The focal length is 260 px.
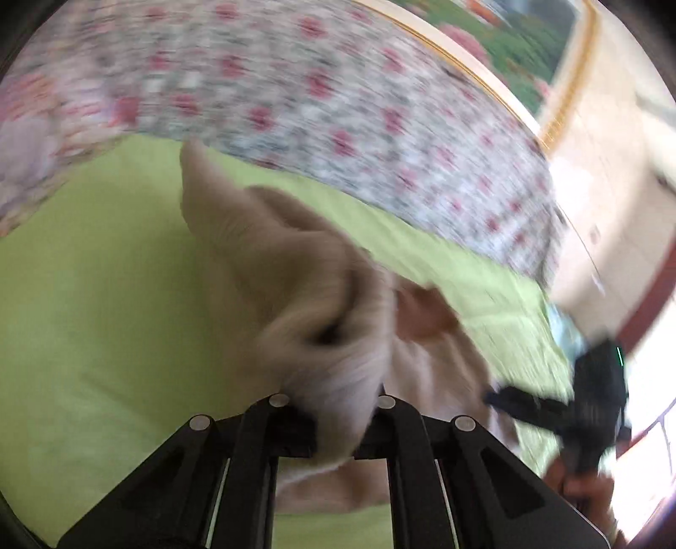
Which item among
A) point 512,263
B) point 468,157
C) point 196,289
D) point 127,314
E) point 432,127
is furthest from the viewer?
point 512,263

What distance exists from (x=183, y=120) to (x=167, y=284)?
0.311 meters

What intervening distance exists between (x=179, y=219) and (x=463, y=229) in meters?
0.572

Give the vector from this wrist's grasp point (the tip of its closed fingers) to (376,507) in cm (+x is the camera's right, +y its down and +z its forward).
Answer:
(3.6, 14.6, 2.3)

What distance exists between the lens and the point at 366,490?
162mm

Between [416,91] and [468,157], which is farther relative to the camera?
[468,157]

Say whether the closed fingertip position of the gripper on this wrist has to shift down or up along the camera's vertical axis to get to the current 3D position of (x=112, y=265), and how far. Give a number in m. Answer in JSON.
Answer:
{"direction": "up", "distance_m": 0.054}

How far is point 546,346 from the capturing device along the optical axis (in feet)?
1.718

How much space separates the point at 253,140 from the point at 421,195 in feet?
1.093

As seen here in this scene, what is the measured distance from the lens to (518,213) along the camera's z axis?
0.580 metres

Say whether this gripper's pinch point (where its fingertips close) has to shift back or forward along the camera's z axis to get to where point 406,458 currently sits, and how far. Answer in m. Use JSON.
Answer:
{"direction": "back", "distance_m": 0.077}

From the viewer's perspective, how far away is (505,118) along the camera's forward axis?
447 millimetres

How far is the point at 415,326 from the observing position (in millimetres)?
343

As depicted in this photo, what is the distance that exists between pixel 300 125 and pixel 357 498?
47.8 cm

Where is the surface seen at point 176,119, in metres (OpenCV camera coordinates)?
(-0.265, -0.281, 0.319)

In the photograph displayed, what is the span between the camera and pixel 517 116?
0.548m

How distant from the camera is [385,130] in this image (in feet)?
1.279

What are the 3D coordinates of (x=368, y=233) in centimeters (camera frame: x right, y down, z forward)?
(6.0, -8.6, 43.3)

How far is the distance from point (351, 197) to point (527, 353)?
19.80 inches

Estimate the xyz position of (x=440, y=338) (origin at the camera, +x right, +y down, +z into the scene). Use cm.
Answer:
(15.1, 7.5, 34.3)

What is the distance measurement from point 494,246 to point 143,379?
0.755 metres

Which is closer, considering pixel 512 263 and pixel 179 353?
pixel 179 353

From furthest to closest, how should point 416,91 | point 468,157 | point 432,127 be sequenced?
1. point 468,157
2. point 432,127
3. point 416,91

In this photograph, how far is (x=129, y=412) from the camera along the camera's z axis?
126mm

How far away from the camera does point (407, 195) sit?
47.9 cm

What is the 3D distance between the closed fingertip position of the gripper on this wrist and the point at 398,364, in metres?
0.172

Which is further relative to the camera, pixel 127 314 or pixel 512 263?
pixel 512 263
